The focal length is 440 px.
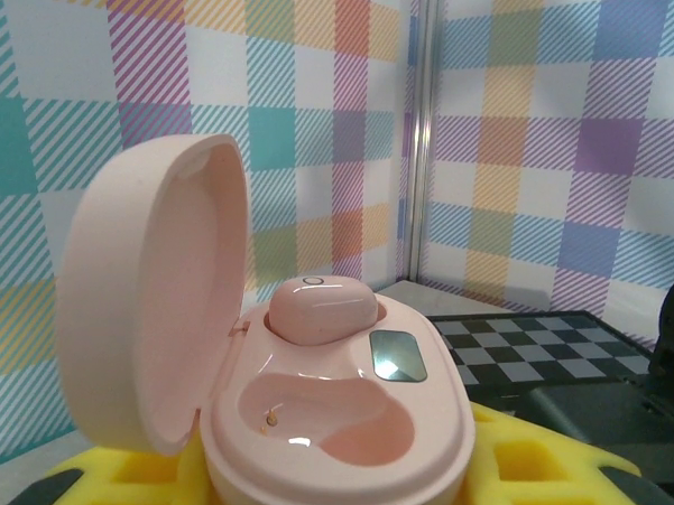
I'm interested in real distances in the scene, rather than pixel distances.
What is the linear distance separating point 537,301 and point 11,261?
32.49 inches

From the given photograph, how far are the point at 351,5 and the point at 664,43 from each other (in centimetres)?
47.2

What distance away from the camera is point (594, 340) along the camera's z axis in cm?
60.3

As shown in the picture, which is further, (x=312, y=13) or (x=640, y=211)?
(x=640, y=211)

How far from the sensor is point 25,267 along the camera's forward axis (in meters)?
0.430

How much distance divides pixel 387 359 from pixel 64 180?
0.477 meters

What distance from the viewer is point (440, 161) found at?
36.16 inches

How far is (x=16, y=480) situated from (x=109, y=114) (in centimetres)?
37.0

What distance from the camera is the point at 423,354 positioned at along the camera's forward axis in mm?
76

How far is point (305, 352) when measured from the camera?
7.6cm

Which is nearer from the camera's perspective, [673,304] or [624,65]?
[673,304]

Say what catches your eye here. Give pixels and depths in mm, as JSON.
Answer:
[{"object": "pink case", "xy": [330, 428], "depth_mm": 62}]

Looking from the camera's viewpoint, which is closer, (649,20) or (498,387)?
(498,387)

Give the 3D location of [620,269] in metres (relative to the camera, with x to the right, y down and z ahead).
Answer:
(0.481, 0.029, 0.742)

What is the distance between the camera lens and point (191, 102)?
0.532 m

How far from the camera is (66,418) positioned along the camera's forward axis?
19.03 inches

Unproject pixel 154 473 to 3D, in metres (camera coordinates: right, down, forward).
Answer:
(-0.027, 0.032, 0.064)

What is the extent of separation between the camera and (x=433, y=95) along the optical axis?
0.889 meters
